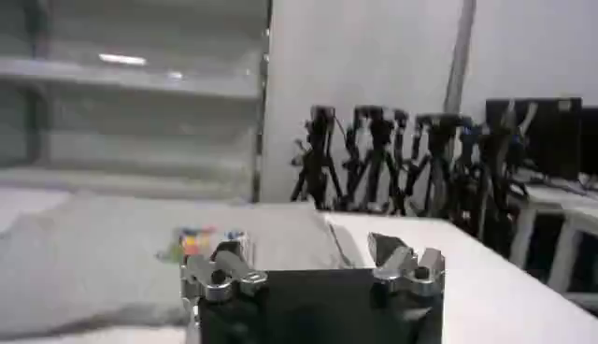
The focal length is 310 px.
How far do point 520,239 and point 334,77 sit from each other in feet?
3.858

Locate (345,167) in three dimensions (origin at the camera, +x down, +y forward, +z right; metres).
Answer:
(-0.042, 1.259, 0.172)

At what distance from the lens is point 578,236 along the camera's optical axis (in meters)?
1.083

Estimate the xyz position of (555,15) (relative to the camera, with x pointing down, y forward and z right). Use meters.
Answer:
(-0.944, 1.783, 1.470)

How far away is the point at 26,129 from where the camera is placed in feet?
4.060

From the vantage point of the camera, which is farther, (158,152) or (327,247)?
(158,152)

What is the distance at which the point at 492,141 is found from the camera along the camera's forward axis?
1.397m

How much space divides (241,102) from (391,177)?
2.501 feet

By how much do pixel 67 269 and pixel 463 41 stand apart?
2.033 metres

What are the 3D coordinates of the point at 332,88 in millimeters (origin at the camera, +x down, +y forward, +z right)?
(-489, 1689, 161)

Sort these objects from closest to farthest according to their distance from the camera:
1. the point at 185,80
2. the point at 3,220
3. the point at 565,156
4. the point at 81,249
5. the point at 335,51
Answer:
the point at 81,249 → the point at 3,220 → the point at 185,80 → the point at 565,156 → the point at 335,51

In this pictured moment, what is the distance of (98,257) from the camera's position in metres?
0.438

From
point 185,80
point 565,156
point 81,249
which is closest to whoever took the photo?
point 81,249

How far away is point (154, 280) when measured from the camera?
0.392 metres

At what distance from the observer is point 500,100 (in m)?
1.761

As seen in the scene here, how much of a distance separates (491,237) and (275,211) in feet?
3.626

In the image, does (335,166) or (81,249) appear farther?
(335,166)

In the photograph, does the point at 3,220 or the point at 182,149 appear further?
the point at 182,149

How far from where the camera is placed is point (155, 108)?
137.2 cm

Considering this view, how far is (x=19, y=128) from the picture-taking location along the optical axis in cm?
119.9

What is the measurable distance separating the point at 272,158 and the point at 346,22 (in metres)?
0.820

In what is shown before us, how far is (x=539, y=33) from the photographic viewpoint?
5.880 feet

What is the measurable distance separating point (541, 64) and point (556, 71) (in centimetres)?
11.2
